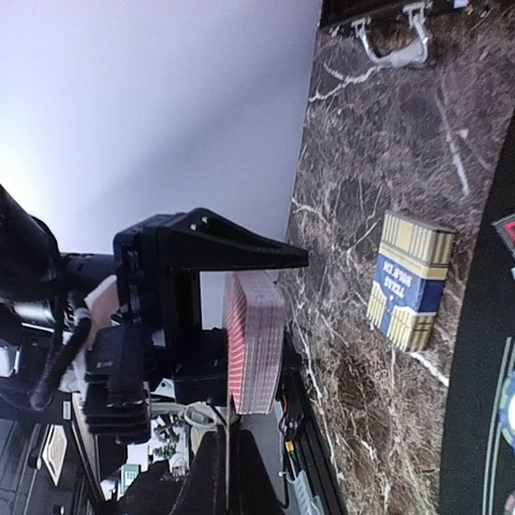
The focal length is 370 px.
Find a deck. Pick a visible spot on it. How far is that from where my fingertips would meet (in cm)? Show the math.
Where the fingertips would meet: pixel (227, 444), depth ≈ 9.4 cm
Deck: pixel (252, 341), depth ≈ 15.7 cm
Forward = object depth - fingertip depth = 15.7 - 9.4 = 6.3 cm
Right of the fingertips ≈ 1.1 cm
Down from the fingertips ≈ -1.6 cm
Total distance = √(forward² + right² + down²) = √(6.3² + 1.1² + (-1.6)²) = 6.6 cm
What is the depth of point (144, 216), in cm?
61.3
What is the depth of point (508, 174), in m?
0.160
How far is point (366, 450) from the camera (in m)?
0.296
